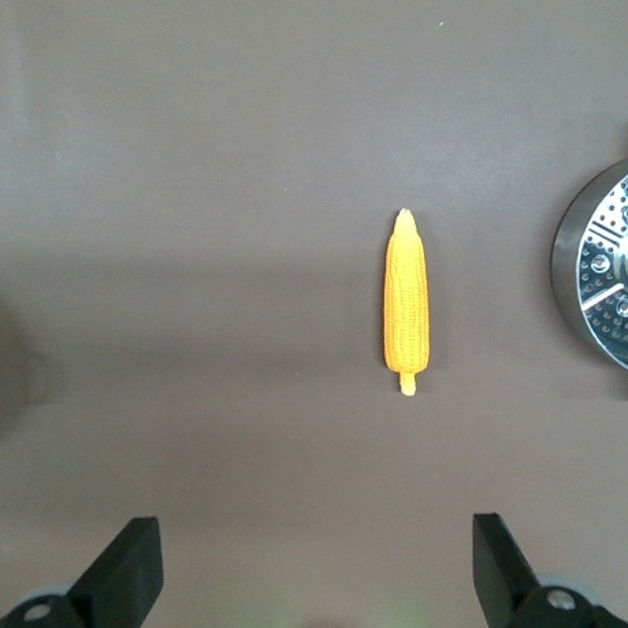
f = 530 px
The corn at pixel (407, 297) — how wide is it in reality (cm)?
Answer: 4.6 cm, roughly.
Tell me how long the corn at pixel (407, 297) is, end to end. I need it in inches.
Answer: It's 8.2 in long.
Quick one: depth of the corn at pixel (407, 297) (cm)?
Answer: It's 57.2 cm away.
